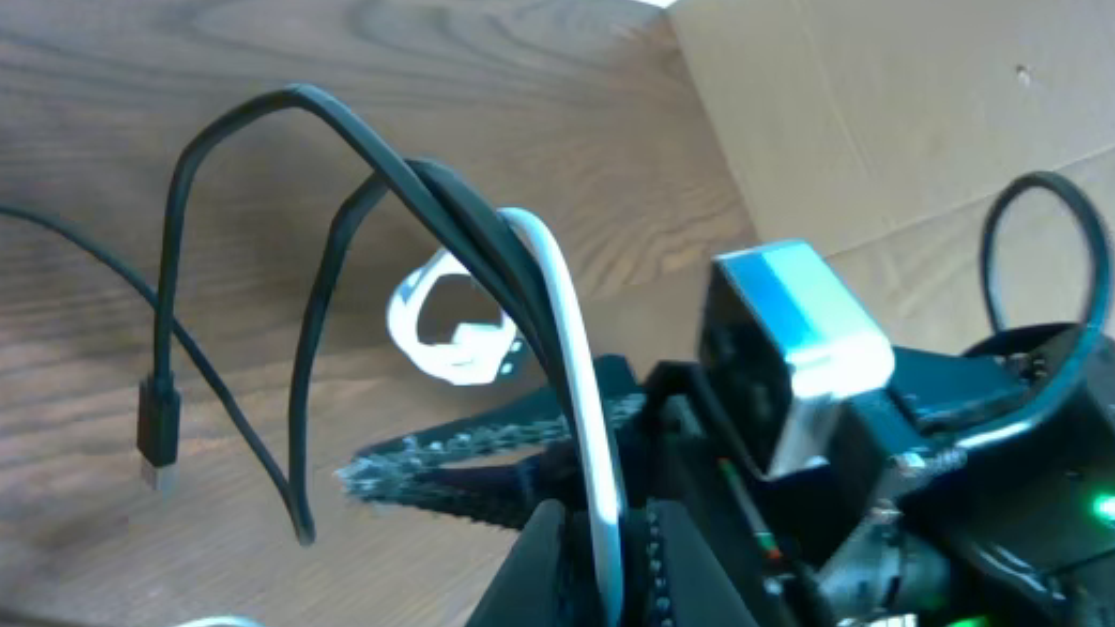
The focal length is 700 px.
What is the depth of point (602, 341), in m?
0.632
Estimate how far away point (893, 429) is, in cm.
13.7
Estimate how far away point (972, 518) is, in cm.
18.9
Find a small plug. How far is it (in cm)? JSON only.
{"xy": [159, 399], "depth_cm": 33.7}
